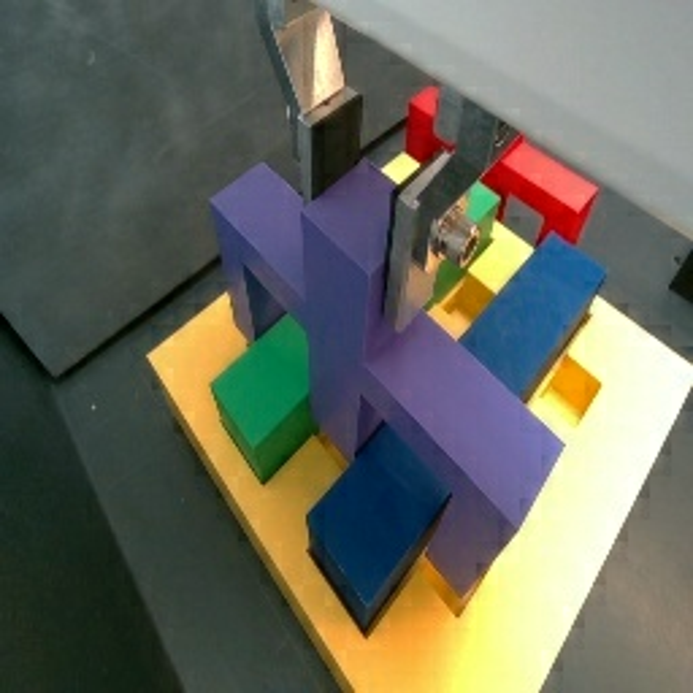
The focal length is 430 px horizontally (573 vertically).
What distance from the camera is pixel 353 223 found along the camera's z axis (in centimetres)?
13.2

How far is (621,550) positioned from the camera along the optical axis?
24.7 centimetres

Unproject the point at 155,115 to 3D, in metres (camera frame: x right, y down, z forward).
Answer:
(-0.144, -0.139, 0.332)

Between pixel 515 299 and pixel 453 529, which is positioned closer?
pixel 453 529

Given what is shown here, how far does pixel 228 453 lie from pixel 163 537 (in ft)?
0.242

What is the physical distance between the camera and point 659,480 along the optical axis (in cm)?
26.7

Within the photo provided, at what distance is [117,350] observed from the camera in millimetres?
324

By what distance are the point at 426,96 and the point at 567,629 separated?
31.6 centimetres

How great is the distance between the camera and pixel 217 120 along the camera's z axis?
356 millimetres

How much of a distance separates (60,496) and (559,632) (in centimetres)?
25.6

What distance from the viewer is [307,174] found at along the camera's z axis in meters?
0.135

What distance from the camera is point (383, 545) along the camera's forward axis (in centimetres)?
16.9

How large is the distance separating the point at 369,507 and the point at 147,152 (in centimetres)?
27.8

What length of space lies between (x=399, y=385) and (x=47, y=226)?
28.4 centimetres

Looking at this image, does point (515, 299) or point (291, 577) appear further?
point (515, 299)

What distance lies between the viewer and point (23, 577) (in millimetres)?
172

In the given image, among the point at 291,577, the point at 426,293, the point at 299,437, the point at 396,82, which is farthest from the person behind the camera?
the point at 396,82

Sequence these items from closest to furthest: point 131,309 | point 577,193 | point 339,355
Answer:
point 339,355, point 577,193, point 131,309

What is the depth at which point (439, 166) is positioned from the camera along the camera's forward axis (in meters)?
0.114

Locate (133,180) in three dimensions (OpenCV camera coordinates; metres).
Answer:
(-0.158, -0.098, 0.325)

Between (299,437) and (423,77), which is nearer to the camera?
(299,437)

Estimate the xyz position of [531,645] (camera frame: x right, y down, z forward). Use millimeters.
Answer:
(82, 94, 177)
